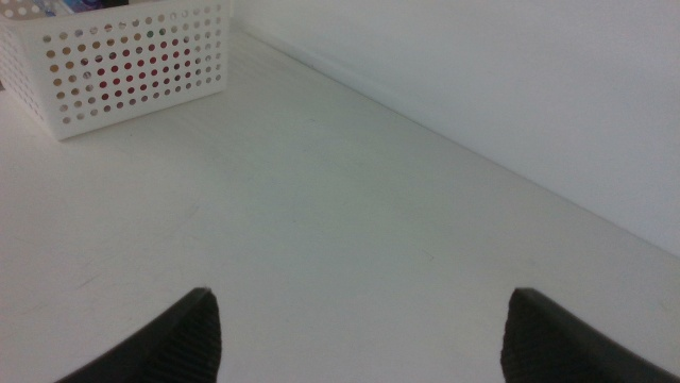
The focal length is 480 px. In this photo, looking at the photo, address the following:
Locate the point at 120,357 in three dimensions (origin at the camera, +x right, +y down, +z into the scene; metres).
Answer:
(-0.037, 0.028, 0.083)

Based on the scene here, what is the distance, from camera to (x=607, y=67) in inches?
19.96

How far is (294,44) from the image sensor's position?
816 mm

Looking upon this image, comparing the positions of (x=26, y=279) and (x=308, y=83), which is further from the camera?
(x=308, y=83)

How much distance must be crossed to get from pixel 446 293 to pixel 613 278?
188 millimetres

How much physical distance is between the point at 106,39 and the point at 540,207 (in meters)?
0.534

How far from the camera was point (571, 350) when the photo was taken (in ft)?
0.289

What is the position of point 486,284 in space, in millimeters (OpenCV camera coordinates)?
(145, 92, 478)

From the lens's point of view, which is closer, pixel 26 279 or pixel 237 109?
pixel 26 279

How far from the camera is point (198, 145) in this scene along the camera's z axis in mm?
599

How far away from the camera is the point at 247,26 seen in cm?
88.5

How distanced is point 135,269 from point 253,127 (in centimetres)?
27.0

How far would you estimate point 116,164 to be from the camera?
55.0 cm

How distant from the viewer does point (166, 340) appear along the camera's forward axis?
89 mm

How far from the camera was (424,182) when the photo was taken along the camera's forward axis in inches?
23.53

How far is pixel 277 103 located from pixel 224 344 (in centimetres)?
39.9

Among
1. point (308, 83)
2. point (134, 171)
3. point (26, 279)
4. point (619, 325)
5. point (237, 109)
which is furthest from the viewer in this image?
point (308, 83)
